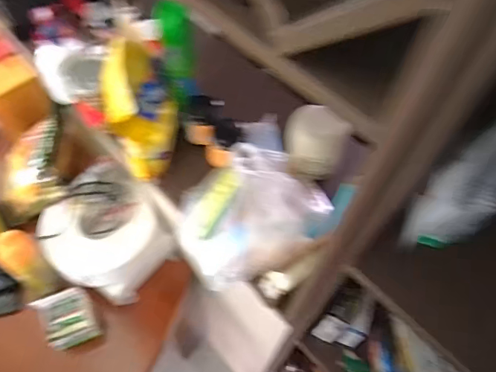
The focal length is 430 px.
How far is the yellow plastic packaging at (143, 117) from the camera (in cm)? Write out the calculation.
Endpoints: (109, 41), (167, 168)
Physical size ≈ 25.6 cm
Size in the image = √((167 − 109)² + (168 − 41)²) = 140 px
Distance from the camera = focal length × physical size ÷ size in the image = 430 × 25.6 ÷ 140 = 78.6 cm
